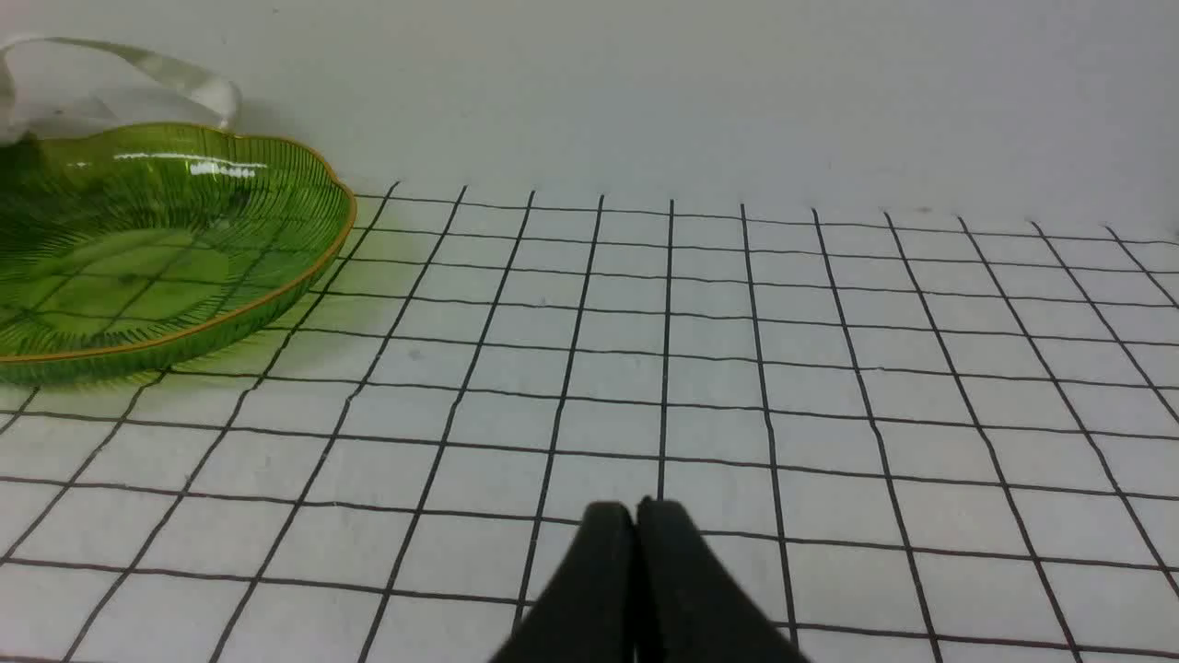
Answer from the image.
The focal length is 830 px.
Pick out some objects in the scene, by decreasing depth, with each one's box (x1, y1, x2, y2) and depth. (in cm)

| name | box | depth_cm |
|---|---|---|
| white strap | [0, 35, 240, 145] | 53.2 |
| green glass bowl | [0, 124, 356, 383] | 48.9 |

